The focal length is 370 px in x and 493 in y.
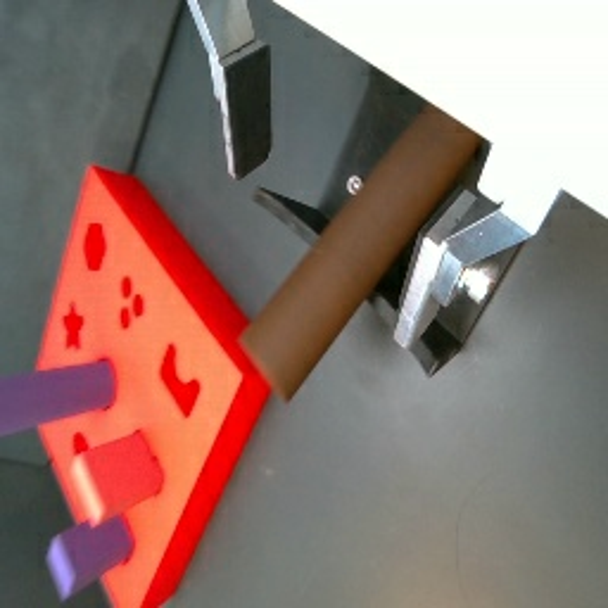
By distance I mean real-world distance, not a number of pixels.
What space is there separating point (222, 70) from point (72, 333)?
33.7 centimetres

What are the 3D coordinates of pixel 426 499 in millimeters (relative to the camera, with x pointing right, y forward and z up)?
(83, 237, -93)

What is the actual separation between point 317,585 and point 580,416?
19.7 cm

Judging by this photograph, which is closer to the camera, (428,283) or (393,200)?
(428,283)

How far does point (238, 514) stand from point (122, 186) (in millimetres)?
252

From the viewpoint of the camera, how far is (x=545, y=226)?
200 millimetres

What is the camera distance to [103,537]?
1.011 ft

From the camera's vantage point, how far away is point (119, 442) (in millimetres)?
292

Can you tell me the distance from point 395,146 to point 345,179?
59 millimetres

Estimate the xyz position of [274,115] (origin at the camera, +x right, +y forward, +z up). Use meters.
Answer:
(-0.018, 0.294, 0.114)

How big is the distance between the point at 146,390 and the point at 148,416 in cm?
1.6

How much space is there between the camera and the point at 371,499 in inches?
10.09

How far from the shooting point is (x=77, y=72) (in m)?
0.343

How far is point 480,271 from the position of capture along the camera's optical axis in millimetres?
211

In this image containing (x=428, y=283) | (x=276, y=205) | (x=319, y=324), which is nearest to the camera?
(x=428, y=283)

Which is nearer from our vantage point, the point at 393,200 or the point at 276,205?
the point at 393,200

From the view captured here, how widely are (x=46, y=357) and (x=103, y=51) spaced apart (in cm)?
24.3

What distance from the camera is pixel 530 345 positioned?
204mm

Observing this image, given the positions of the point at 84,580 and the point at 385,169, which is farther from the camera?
the point at 84,580

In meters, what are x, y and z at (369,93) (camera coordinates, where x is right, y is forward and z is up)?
(0.048, 0.244, 0.105)

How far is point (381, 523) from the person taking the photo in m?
0.253

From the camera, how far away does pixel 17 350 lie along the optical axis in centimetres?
43.1

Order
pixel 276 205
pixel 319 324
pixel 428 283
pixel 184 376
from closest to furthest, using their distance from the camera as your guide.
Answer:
pixel 428 283, pixel 319 324, pixel 276 205, pixel 184 376
